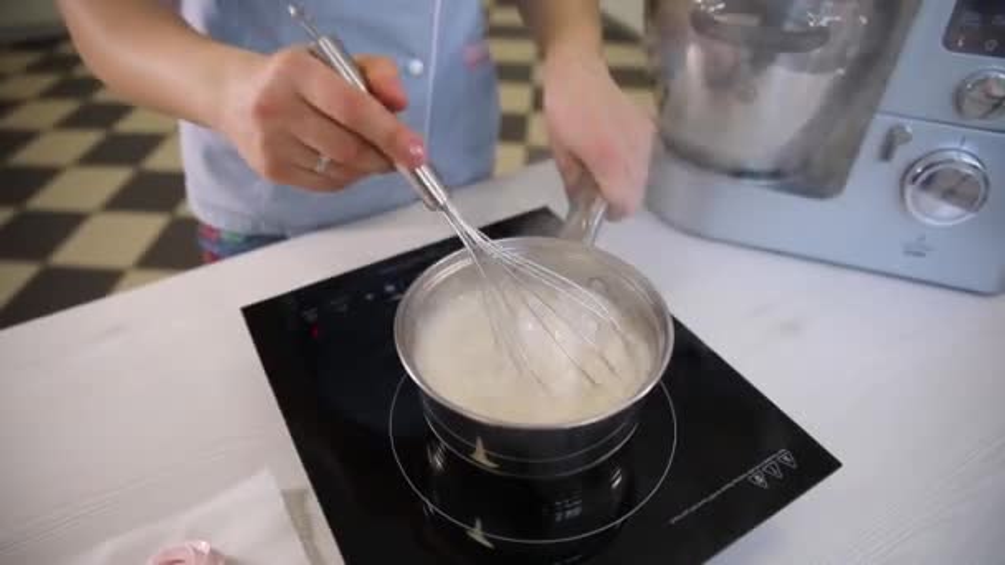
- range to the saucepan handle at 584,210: 0.601 metres
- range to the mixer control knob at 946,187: 0.616 metres
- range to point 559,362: 0.534 metres
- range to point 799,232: 0.676 metres
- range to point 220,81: 0.517 metres
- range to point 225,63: 0.518 metres
